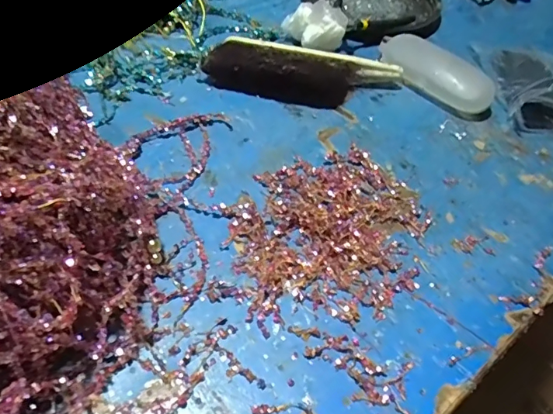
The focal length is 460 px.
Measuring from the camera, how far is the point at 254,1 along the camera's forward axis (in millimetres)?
752

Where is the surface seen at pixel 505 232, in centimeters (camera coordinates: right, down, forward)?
(23.0, 2.6, 46.5)

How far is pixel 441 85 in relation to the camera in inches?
23.21

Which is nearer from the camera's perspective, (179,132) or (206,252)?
(206,252)

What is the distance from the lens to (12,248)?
0.299 metres

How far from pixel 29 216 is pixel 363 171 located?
32.8 cm

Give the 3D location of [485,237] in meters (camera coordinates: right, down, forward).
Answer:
(0.208, 0.030, 0.460)

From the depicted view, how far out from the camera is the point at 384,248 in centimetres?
43.6

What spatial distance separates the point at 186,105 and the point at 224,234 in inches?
8.16

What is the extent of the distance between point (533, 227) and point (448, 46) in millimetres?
362

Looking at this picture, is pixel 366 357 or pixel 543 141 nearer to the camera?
pixel 366 357

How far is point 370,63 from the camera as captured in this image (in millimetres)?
587

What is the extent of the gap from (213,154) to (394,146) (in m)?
0.213

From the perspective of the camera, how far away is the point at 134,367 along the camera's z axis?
353 millimetres

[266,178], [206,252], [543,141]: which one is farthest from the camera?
[543,141]

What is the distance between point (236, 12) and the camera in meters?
0.718

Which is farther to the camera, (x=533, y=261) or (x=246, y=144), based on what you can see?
(x=246, y=144)

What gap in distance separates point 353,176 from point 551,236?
0.673 feet

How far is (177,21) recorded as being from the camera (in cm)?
66.4

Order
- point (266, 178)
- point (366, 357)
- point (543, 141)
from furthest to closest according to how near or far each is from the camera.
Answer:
1. point (543, 141)
2. point (266, 178)
3. point (366, 357)

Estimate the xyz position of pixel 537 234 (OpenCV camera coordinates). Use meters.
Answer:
(0.263, 0.028, 0.466)

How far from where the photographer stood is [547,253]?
45.0cm

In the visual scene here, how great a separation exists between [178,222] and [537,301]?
335 mm
